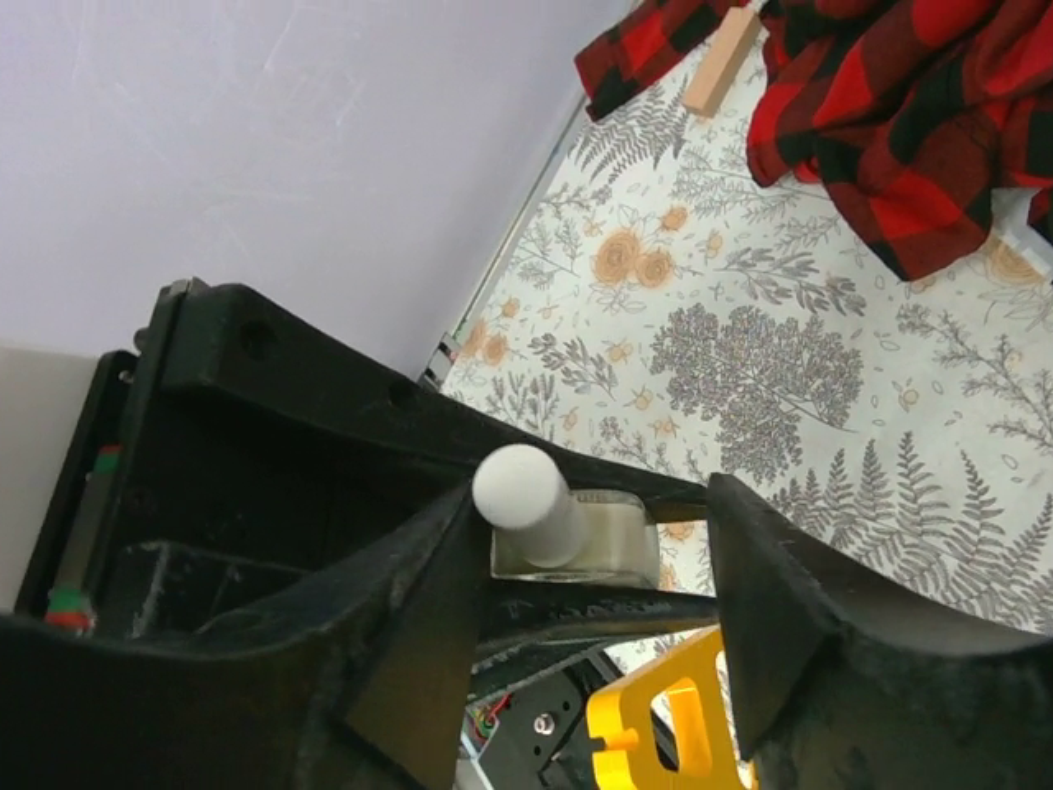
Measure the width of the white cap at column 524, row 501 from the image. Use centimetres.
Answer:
I'd put it at 1.4 centimetres.
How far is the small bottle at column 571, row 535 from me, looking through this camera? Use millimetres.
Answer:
Looks like 142 millimetres.
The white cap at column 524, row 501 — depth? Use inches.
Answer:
Its depth is about 4.9 inches.
